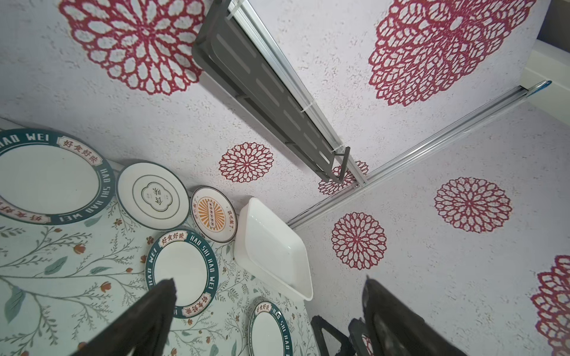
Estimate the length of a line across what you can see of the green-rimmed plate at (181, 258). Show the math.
Physical size ~ 18.0 cm
Edge pixels: (155, 241), (211, 301)
Size in the image = sqrt((211 - 155)**2 + (301 - 241)**2) = 82 px
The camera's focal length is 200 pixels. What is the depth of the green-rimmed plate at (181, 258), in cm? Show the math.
Depth = focal length * physical size / size in the image = 200 * 18.0 / 82 = 43.9 cm
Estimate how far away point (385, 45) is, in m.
0.430
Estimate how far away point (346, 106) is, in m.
0.533
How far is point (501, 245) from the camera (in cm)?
56.4
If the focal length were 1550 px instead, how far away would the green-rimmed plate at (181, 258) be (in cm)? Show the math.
Depth = focal length * physical size / size in the image = 1550 * 18.0 / 82 = 340.2 cm
